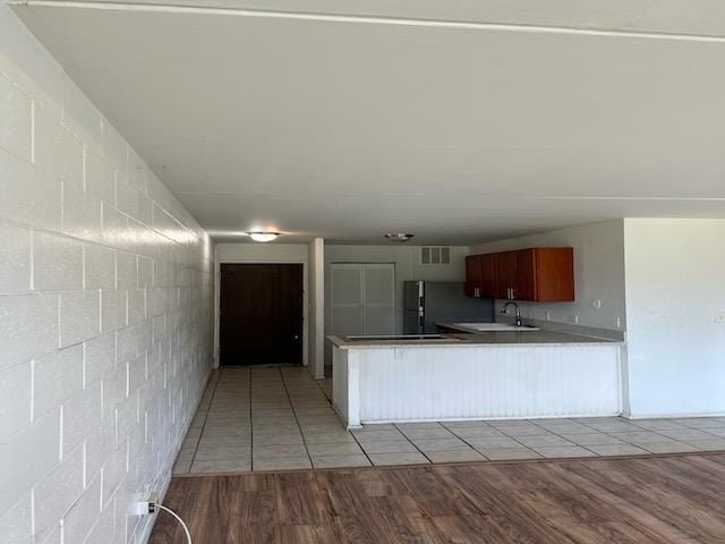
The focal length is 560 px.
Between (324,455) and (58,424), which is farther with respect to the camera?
(324,455)

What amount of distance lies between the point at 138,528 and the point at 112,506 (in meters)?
0.59

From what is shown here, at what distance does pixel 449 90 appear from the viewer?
6.51 ft

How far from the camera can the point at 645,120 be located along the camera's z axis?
7.73 feet

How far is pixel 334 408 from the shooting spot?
20.3 feet

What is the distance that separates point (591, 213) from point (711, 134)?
278cm

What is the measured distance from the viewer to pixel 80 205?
74.2 inches

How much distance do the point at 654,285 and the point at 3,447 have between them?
5.77 m

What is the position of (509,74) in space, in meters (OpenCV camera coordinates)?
(0.48, -0.65, 1.84)

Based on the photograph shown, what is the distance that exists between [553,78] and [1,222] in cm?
167

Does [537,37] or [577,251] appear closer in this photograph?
[537,37]

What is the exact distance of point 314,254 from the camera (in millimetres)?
8438

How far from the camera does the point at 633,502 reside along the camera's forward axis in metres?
3.57

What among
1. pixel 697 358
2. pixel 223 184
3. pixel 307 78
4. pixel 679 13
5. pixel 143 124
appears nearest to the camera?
pixel 679 13

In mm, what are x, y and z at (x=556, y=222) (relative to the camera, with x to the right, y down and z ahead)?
(2073, -526, 5996)

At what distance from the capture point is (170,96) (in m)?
2.03

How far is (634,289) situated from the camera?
221 inches

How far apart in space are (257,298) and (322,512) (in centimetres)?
625

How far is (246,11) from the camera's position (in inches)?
55.7

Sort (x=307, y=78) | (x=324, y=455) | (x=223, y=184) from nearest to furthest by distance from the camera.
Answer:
(x=307, y=78) < (x=223, y=184) < (x=324, y=455)

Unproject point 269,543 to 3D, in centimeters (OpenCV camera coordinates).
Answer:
(-50, 146, 303)

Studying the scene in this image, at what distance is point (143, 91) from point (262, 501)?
265 centimetres
